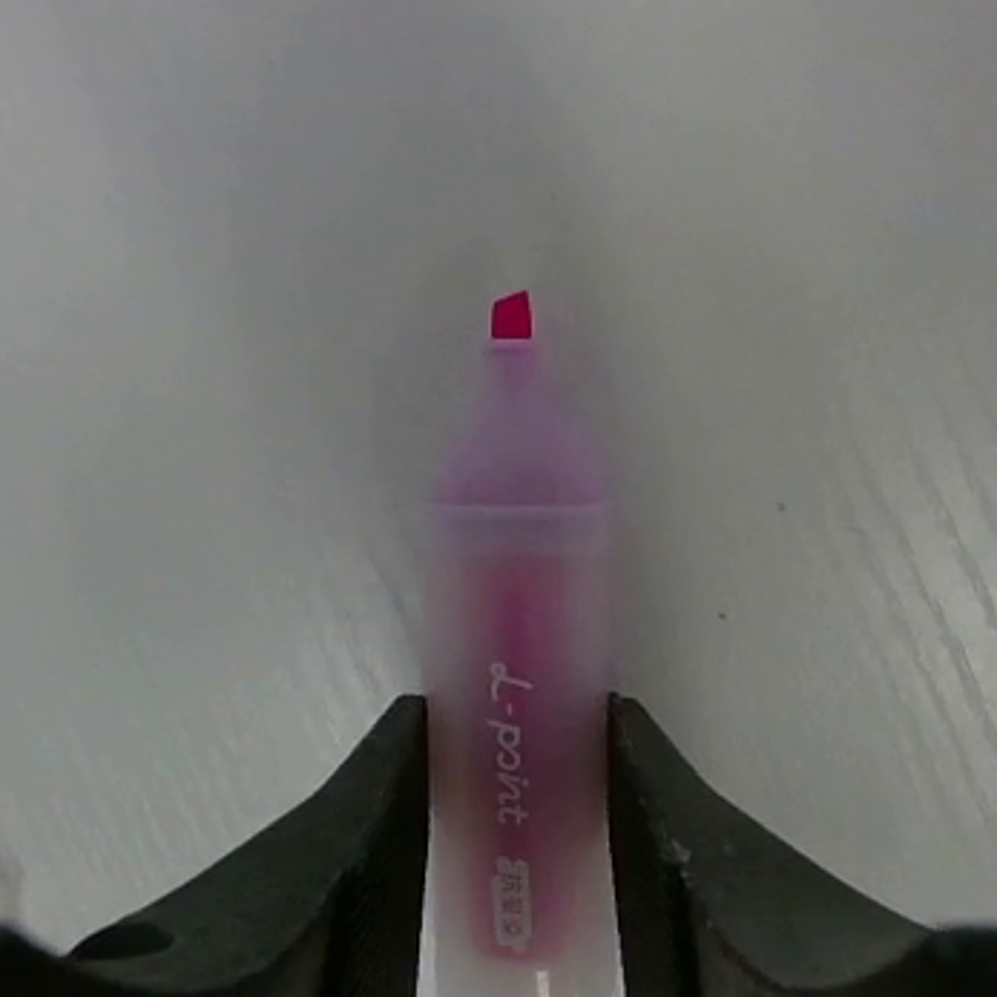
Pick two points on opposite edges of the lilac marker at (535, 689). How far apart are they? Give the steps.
Real size ~ 2.3 cm
Endpoints: (429, 691), (607, 688)
Size in the image = sqrt((607 - 429)**2 + (691 - 688)**2) = 178 px
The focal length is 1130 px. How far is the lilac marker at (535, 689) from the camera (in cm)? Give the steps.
Depth = focal length * real size / size in the image = 1130 * 2.3 / 178 = 14.6 cm
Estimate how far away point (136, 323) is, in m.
0.153
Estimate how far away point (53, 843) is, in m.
0.167
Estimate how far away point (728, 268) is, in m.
0.142
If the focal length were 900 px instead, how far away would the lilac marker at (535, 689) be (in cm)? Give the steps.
Depth = focal length * real size / size in the image = 900 * 2.3 / 178 = 11.6 cm
